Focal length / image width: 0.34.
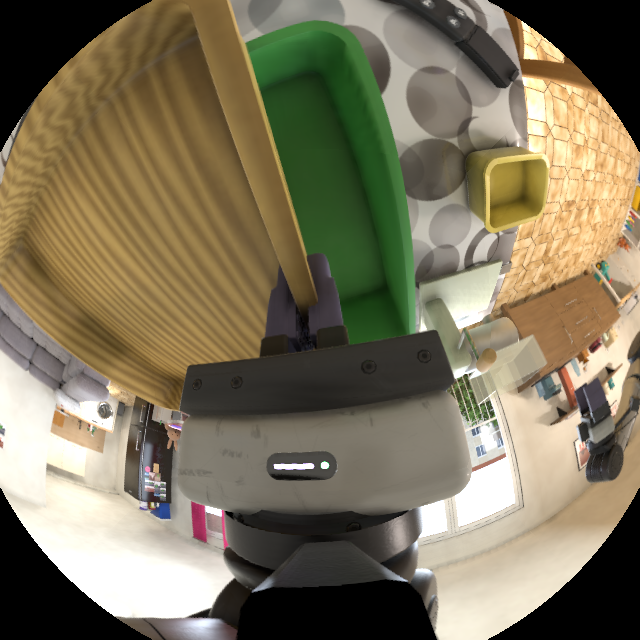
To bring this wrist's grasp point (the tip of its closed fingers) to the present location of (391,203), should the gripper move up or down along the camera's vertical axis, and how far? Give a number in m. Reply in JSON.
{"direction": "up", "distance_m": 0.071}

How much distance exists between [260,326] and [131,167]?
15.0cm

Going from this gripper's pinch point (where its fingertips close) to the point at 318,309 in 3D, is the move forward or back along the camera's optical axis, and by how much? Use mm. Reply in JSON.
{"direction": "back", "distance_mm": 41}

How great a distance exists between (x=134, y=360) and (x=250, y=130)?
0.991 ft

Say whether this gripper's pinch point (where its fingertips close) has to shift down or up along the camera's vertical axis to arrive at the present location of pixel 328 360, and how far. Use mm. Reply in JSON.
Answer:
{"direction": "down", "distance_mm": 36}

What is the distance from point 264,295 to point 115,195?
12.3 centimetres

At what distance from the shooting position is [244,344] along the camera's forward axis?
198mm

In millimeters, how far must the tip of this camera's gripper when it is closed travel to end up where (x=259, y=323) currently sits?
67

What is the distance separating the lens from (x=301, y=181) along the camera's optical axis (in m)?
0.229

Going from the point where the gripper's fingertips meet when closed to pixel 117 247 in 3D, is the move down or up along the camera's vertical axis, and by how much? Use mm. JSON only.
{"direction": "up", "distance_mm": 25}

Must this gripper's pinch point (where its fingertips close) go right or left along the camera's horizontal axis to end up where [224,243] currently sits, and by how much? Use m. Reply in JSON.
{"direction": "left", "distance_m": 0.048}

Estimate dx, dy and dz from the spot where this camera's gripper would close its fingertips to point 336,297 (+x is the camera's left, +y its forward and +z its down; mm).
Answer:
(-14, -38, 14)

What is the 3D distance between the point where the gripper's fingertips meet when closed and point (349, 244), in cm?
20.8

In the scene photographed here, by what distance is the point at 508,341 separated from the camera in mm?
296

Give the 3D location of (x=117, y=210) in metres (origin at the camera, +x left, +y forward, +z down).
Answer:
(0.120, 0.077, -0.065)

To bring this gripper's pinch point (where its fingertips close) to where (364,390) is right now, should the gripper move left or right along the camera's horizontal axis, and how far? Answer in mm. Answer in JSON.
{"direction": "right", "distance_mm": 19}

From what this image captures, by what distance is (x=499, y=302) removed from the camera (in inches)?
67.33

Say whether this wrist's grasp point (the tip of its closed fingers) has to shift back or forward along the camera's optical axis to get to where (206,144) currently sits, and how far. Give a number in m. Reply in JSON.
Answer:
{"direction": "back", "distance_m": 0.063}

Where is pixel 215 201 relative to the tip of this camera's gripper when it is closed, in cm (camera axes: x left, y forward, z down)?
(4.7, -3.9, -3.7)

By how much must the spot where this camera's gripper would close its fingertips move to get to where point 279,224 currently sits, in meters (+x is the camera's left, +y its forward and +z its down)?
(0.006, -0.069, -0.005)
